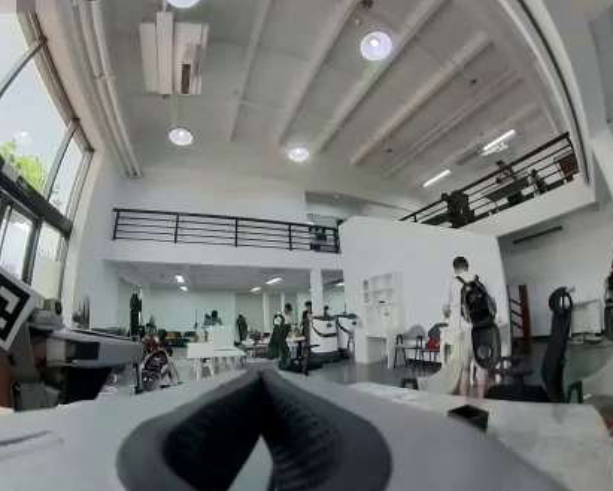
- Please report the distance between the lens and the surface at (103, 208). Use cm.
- Estimated at 370 cm.
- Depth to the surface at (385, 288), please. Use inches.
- Roughly 197 in.
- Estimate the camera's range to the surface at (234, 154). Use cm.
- Roughly 637 cm from the viewpoint.
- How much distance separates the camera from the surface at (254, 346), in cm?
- 375 cm from the camera.
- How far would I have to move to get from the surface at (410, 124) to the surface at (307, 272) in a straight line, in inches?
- 219 in or so.
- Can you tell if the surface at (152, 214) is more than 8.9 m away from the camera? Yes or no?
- No.
